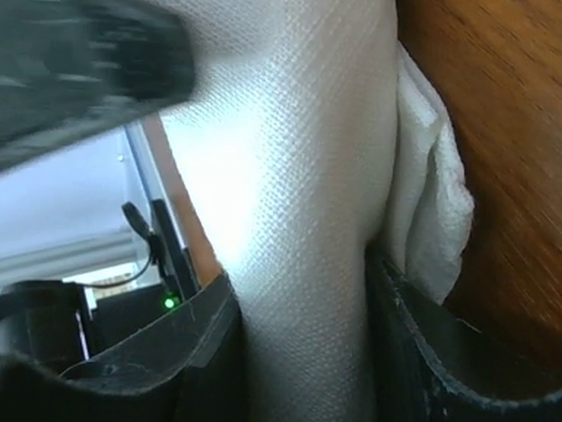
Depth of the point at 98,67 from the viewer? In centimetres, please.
7.9

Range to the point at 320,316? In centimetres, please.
11.6

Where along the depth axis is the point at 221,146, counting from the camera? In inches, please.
4.2

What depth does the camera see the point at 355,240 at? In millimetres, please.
119

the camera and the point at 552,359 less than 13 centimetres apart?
yes

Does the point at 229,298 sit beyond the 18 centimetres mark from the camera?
no

